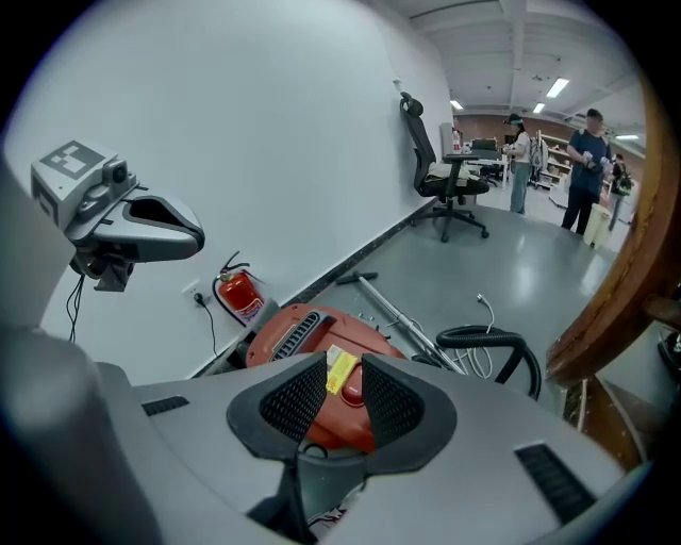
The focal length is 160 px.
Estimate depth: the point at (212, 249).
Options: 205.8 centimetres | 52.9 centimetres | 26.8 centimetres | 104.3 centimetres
52.9 centimetres
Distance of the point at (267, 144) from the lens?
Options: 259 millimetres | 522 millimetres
522 millimetres
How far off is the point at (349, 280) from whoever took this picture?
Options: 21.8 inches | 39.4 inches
39.4 inches
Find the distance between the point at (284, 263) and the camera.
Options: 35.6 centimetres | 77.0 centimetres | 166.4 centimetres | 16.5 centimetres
77.0 centimetres
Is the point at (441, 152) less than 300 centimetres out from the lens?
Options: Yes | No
Yes
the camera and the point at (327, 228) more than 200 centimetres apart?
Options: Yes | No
No
